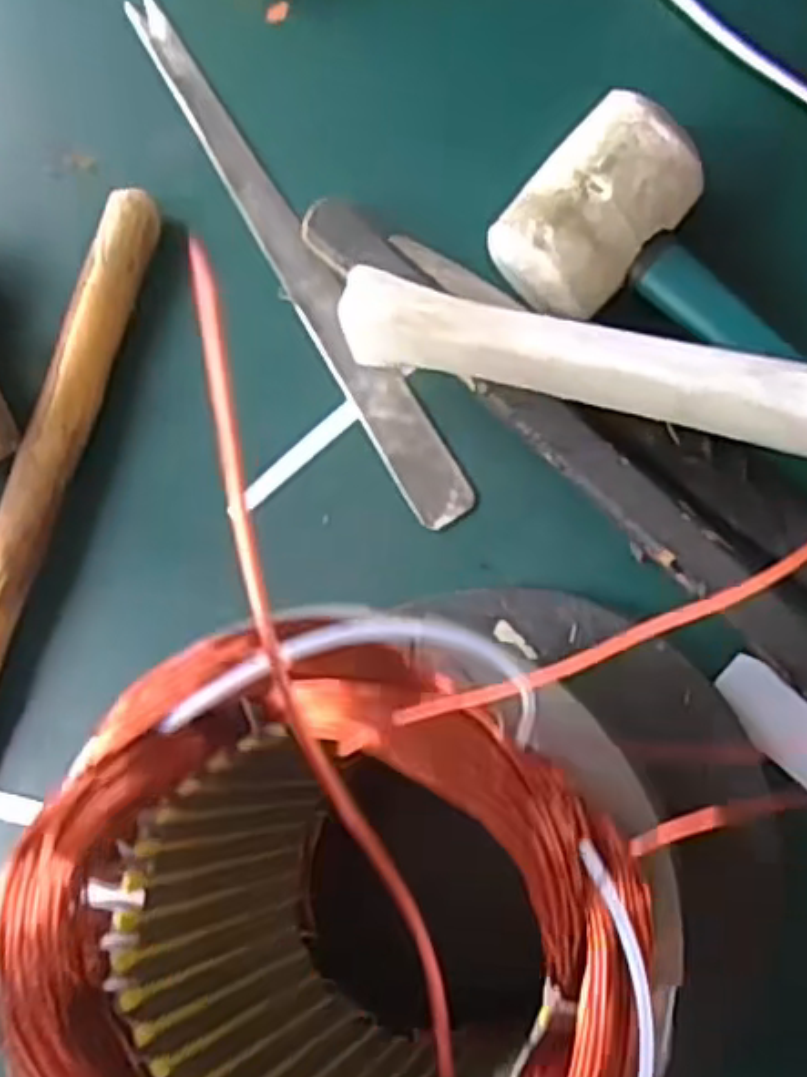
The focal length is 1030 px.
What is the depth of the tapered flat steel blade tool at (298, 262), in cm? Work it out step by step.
Opposite edges: (130, 1), (456, 521)
Actual size parallel to the image plane ≈ 24.6 cm
Apparent size = √((456 - 130)² + (521 - 1)²) = 614 px
Distance from the camera = focal length × actual size / apparent size = 1030 × 24.6 / 614 = 41.3 cm
